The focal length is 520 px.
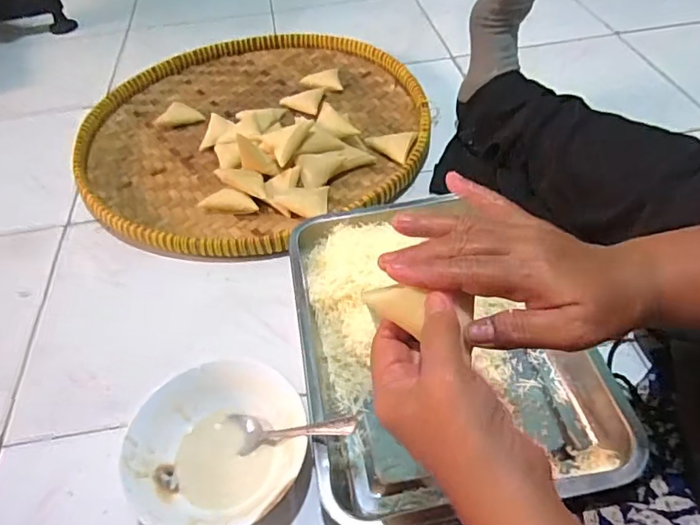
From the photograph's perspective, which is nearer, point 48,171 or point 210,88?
point 48,171

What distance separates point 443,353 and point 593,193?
383 millimetres

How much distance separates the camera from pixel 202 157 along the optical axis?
76.8 cm

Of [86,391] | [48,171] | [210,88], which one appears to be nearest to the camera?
[86,391]

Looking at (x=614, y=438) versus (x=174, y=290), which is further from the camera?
(x=174, y=290)

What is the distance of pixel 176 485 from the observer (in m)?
0.432

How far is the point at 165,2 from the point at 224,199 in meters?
0.781

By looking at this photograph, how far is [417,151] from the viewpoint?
2.307 ft

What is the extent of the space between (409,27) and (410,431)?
97.5 cm

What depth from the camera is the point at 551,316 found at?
284 mm

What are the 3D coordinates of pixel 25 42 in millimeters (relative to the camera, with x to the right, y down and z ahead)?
(-699, -474, 1123)

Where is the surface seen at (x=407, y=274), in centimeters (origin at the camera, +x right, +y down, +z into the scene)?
(3.3, 0.7, 30.3)

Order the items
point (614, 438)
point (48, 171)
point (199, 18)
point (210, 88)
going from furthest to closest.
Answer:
point (199, 18), point (210, 88), point (48, 171), point (614, 438)

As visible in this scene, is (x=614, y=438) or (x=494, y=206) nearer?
(x=494, y=206)

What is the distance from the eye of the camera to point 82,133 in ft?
2.554

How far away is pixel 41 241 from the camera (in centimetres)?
65.5

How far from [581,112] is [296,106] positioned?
422 millimetres

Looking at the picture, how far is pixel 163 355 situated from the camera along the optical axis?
0.544 meters

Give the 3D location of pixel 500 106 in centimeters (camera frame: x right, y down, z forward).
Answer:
(19.5, -20.3, 67.7)

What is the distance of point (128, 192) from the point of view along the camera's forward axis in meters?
0.713

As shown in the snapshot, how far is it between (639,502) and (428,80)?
0.686 m

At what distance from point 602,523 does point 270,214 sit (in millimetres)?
483

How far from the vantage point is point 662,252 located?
306 mm
